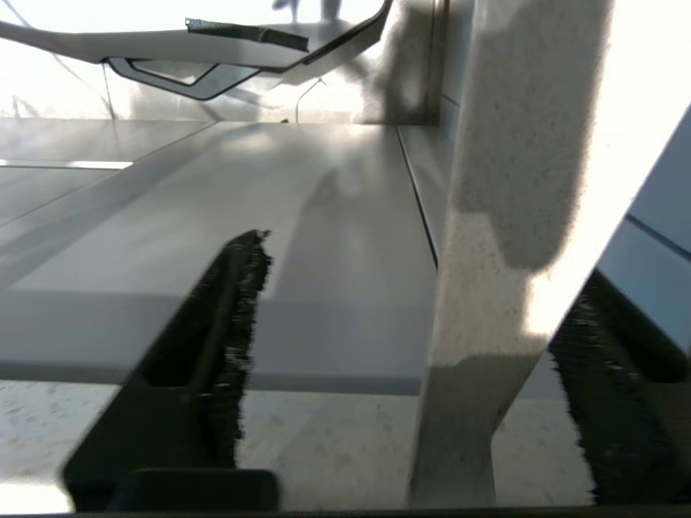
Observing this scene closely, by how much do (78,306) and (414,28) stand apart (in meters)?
0.719

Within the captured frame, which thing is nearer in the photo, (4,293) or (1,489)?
(1,489)

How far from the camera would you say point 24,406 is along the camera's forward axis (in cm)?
14.1

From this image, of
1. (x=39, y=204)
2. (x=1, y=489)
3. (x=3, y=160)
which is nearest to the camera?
(x=1, y=489)

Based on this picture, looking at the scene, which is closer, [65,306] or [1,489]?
[1,489]

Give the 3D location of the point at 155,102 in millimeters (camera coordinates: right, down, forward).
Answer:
(-354, -291, 860)

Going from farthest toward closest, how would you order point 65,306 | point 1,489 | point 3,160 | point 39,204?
point 3,160 > point 39,204 > point 65,306 > point 1,489

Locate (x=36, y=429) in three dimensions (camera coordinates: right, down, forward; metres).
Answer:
(-0.090, 0.049, 0.133)

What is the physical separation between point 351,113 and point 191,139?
11.36 inches

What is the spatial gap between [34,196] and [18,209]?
0.038 meters

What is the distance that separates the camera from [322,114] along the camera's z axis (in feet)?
2.709

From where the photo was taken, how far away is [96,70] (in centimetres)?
85.1

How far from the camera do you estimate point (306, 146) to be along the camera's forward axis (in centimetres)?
64.3

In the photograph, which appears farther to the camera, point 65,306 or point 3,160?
point 3,160

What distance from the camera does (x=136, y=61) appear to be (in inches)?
26.18

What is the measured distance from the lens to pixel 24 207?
0.399m

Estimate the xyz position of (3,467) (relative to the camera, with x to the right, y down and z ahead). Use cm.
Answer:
(-9.1, 5.5, 12.2)

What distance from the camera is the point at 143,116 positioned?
34.23 inches

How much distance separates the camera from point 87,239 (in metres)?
0.338

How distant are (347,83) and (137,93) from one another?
394 mm

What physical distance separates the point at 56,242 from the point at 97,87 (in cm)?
66.4

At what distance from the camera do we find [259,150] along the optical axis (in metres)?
0.619

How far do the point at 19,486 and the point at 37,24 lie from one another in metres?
0.733
